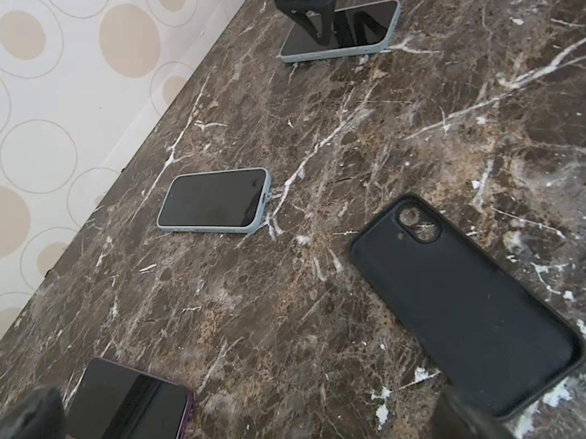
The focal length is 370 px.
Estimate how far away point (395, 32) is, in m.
0.43
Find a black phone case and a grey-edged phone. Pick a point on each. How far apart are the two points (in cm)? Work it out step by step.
Black phone case: at (501, 343), depth ≈ 23.4 cm
Grey-edged phone: at (365, 24), depth ≈ 44.9 cm
Gap in the image plane ≈ 28.1 cm
Depth gap = 44.9 − 23.4 = 21.5 cm
Straight-line distance = √(gap in the image plane² + depth gap²) = √(28.1² + 21.5²) = 35.4 cm
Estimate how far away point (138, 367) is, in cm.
38.0
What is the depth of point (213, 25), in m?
0.70
